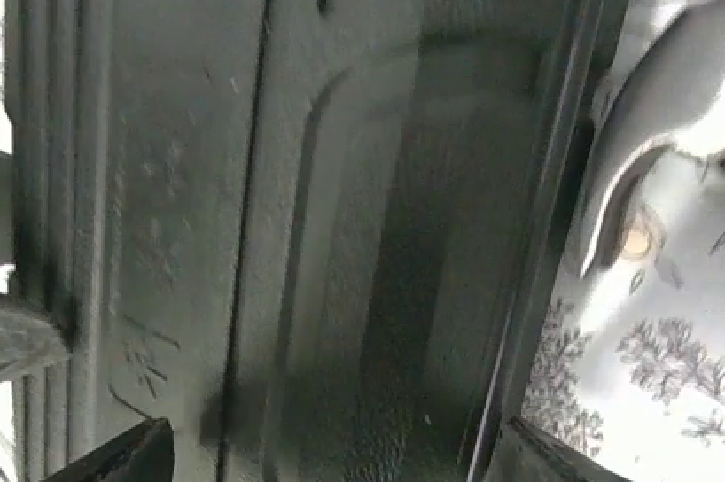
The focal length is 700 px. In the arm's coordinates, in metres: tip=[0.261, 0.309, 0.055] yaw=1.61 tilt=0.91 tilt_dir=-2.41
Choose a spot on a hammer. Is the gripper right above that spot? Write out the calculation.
Hammer: at (702, 100)
Going straight down, the gripper lands at: (332, 433)
Error right in the image ≈ 0.058 m
Error up in the image ≈ 0.067 m
Image right, in the arm's axes = (cos(yaw), sin(yaw)) = (cos(1.61), sin(1.61)) = (-0.039, 0.999)
Image up, in the arm's axes = (-sin(yaw), cos(yaw)) = (-0.999, -0.039)
Move = error right × image right + error up × image up = 0.058 × (-0.039, 0.999) + 0.067 × (-0.999, -0.039) = (-0.069, 0.055) m
New position = tip + move = (0.261, 0.309) + (-0.069, 0.055) = (0.192, 0.364) m
Distance to move = √((-0.069)² + 0.055²) = 0.088 m
Lined up (within 0.02 m)? 0.088 ≥ 0.02, so no
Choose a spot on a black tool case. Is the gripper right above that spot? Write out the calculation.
Black tool case: at (300, 126)
Going straight down, the gripper lands at: (332, 433)
Error right in the image ≈ 0.008 m (as if seen from straight overhead; perspective puts the point's pixel left of the landing spot)
Error up in the image ≈ 0.062 m
Image right, in the arm's axes = (cos(yaw), sin(yaw)) = (cos(1.61), sin(1.61)) = (-0.039, 0.999)
Image up, in the arm's axes = (-sin(yaw), cos(yaw)) = (-0.999, -0.039)
Move = error right × image right + error up × image up = 0.008 × (-0.039, 0.999) + 0.062 × (-0.999, -0.039) = (-0.062, 0.006) m
New position = tip + move = (0.261, 0.309) + (-0.062, 0.006) = (0.199, 0.315) m
Distance to move = √((-0.062)² + 0.006²) = 0.062 m
Lined up (within 0.02 m)? 0.062 ≥ 0.02, so no
